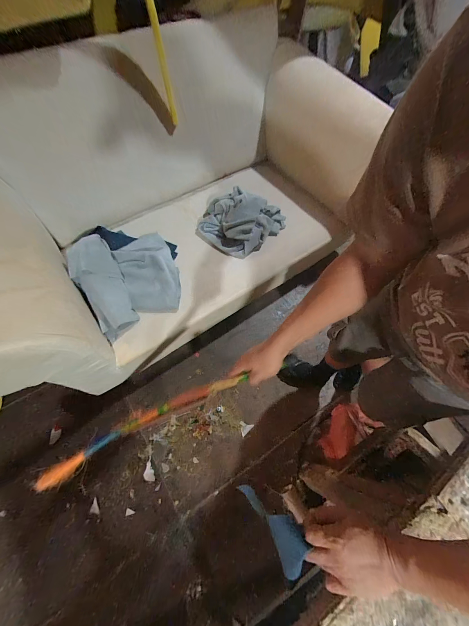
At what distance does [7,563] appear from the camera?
0.884 m

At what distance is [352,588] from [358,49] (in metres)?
2.673

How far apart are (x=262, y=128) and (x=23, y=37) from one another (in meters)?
0.910

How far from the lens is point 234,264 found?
1086mm

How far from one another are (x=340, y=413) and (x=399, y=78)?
1.522 m

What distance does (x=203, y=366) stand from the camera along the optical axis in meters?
1.144

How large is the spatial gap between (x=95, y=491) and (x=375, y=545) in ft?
3.319

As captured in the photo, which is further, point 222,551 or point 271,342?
point 222,551

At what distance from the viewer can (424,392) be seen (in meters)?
0.515

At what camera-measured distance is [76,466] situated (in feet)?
2.352

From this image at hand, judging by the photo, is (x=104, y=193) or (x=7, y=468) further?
(x=104, y=193)

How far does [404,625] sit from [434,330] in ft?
1.265

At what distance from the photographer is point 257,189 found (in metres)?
1.391

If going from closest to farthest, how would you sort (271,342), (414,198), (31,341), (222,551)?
(414,198)
(271,342)
(31,341)
(222,551)

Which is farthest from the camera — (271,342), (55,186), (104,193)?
(104,193)

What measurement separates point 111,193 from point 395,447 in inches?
61.07

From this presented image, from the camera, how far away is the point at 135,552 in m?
0.860

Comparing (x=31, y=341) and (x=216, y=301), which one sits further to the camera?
(x=216, y=301)

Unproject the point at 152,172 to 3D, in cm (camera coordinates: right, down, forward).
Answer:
(-40.2, -69.1, 122.1)

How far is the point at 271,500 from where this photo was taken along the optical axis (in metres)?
0.931

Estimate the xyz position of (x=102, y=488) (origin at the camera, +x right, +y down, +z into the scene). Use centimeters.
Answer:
(-50.3, 66.9, 94.5)

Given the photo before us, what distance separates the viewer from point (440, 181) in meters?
0.199

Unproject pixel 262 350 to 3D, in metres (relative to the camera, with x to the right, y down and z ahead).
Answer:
(0.052, 0.069, 0.452)
